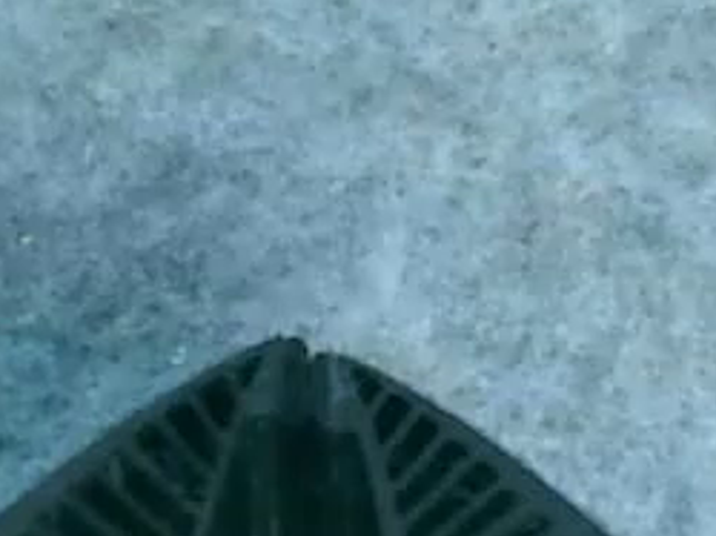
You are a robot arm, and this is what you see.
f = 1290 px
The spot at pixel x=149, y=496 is 0.03 meters above the table.
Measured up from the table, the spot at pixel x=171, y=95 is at 0.00 meters.
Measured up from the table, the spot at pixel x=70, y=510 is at 0.04 meters.
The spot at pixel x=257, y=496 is 0.02 meters above the table.
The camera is 0.14 meters above the table.
